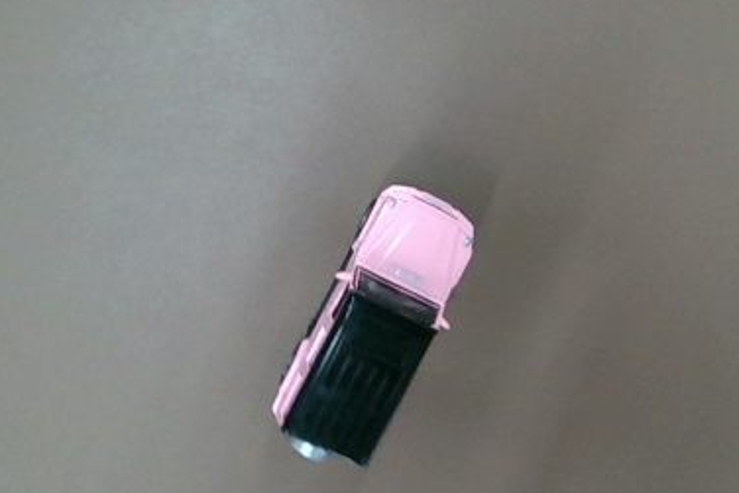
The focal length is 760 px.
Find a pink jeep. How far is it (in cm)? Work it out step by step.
Location: (382, 313)
Opposite edges: (324, 303), (424, 353)
Size in pixels = √((424 − 324)² + (353 − 303)²) = 112 px
Physical size ≈ 5.2 cm
Depth = focal length × physical size / size in pixels = 760 × 5.2 / 112 = 35.3 cm
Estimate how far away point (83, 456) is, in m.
0.363
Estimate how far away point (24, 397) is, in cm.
35.3
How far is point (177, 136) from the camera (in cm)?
34.5
